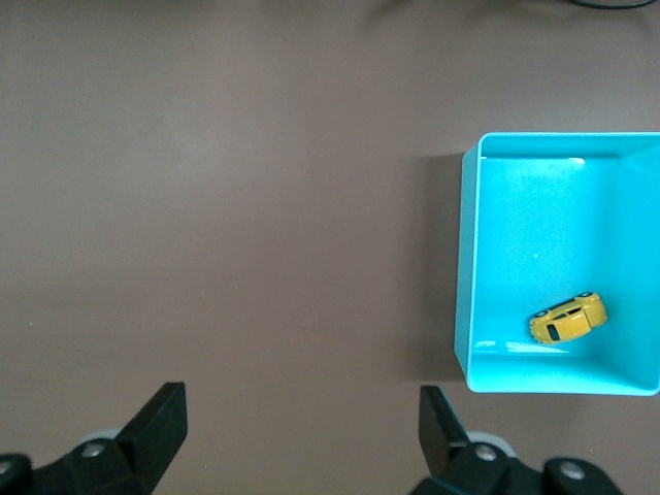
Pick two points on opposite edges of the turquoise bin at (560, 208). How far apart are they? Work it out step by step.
Actual size ≈ 32.2 cm
Edges: (557, 133), (557, 392)
Size in pixels = 392 − 133 = 259 px
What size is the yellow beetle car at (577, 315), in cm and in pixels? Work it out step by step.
Actual size ≈ 10.1 cm
Edges: (534, 335), (602, 305)
Size in pixels = √((602 − 534)² + (335 − 305)²) = 74 px
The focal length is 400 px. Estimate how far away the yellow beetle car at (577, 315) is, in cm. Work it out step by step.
Distance = focal length × actual size ÷ size in pixels = 400 × 10.1 ÷ 74 = 54.6 cm
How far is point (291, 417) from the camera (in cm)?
62.2
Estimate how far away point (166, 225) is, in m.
0.60
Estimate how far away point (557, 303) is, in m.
0.58
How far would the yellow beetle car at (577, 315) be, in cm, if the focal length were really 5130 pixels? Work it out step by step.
Distance = focal length × actual size ÷ size in pixels = 5130 × 10.1 ÷ 74 = 700.2 cm
